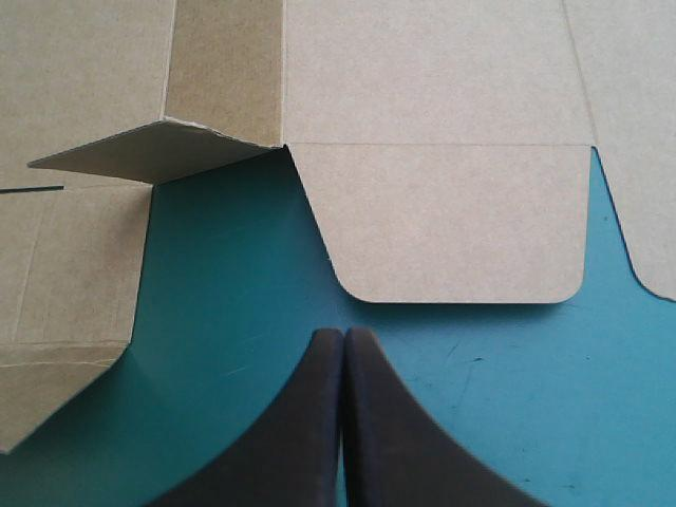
deeper object, the point at (557,177) vs the point at (375,19) ... point at (375,19)
the point at (631,220) depth (cm) ... 29.2
the point at (379,180) depth (cm) ... 32.0
depth at the point at (528,333) (cm) ... 27.5
camera depth of the point at (402,134) (cm) ... 33.1
the point at (631,220) ↔ the point at (424,402) distance (cm) ... 15.3
straight-line distance the point at (375,19) to the point at (557,177) (cm) ... 16.6
measured depth of the point at (424,402) (cm) ... 26.5
